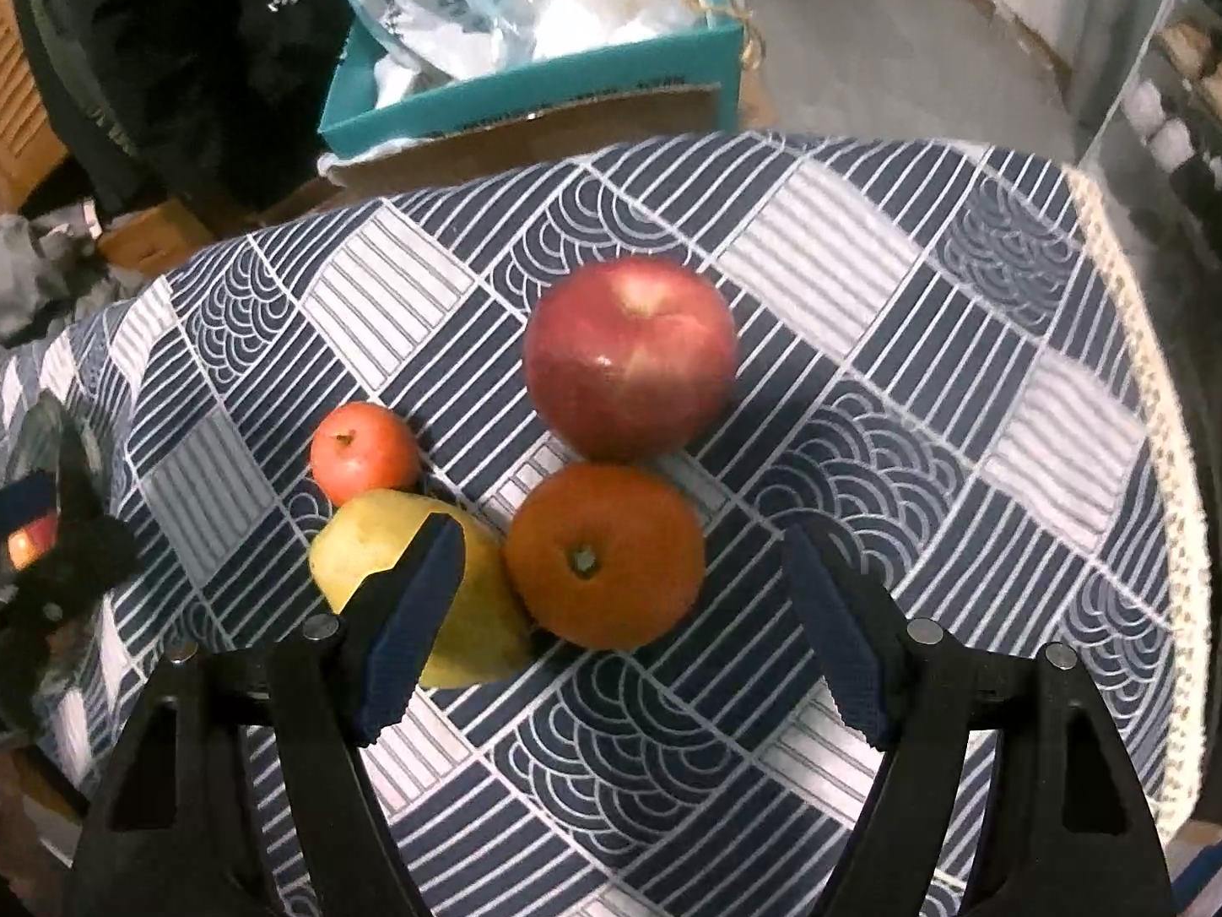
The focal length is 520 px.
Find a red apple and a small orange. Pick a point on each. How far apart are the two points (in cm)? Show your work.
Red apple: pixel (632, 345), depth ≈ 15.2 cm
Small orange: pixel (603, 551), depth ≈ 14.2 cm
Gap in the image plane ≈ 5.9 cm
Depth gap = 15.2 - 14.2 = 1.0 cm
Total distance = sqrt(gap in the image plane^2 + depth gap^2) = sqrt(5.9^2 + 1.0^2) = 6.0 cm
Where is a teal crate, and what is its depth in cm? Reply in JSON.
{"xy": [702, 56], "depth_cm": 33.8}
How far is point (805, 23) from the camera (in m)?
0.909
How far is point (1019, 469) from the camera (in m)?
0.171
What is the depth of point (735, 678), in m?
0.167
